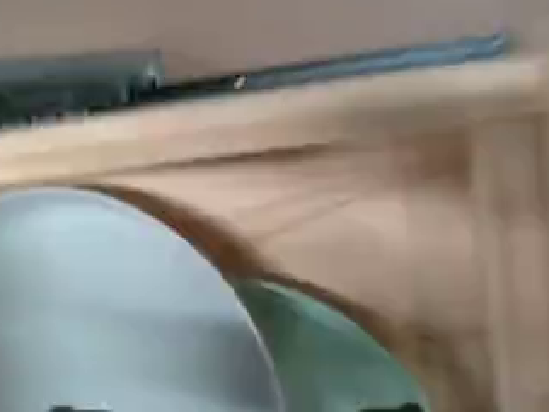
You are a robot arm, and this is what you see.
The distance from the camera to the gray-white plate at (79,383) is 12 inches.
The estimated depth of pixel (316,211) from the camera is 11 inches.
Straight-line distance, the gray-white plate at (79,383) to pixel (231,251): 4 inches.
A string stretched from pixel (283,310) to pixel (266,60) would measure 8 inches.
